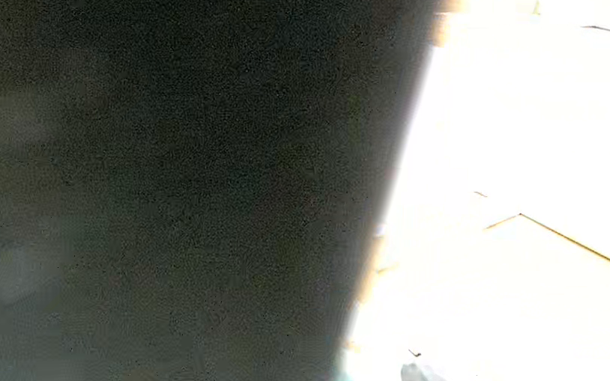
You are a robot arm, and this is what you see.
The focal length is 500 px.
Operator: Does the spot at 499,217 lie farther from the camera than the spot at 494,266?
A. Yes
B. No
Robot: A
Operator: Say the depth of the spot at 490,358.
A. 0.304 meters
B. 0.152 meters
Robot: A
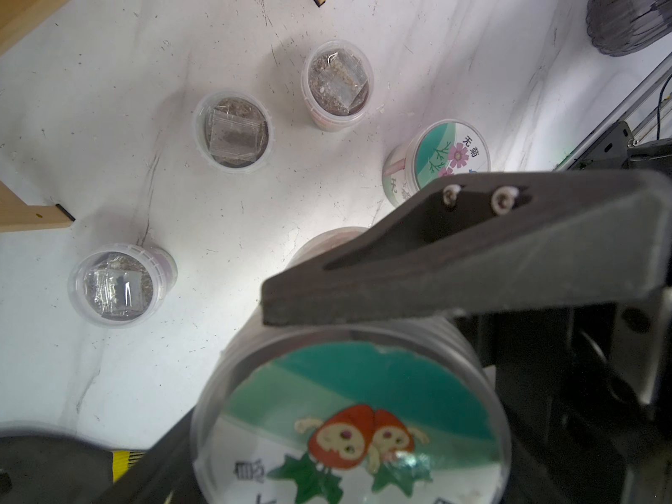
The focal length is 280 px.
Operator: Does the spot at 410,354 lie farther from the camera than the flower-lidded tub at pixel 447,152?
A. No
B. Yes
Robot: A
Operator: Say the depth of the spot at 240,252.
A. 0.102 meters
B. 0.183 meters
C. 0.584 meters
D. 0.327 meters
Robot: D
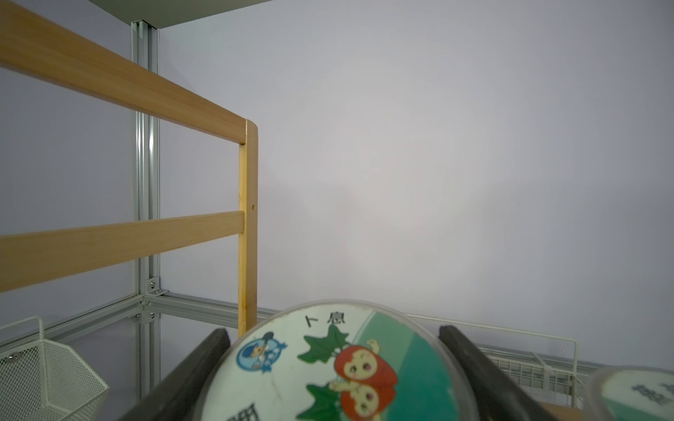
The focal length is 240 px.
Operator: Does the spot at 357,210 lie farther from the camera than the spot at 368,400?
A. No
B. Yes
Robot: B
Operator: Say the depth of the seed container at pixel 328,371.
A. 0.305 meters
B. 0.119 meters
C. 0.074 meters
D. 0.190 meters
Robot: C
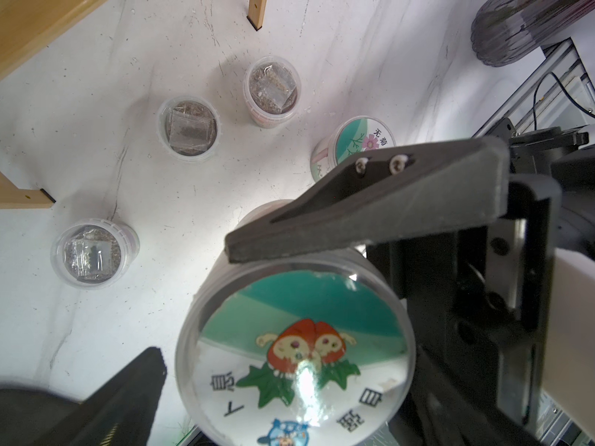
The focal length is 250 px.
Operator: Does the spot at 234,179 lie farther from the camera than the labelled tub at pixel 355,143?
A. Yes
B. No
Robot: A
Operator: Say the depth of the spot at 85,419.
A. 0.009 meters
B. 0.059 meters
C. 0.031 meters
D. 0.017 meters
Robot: B
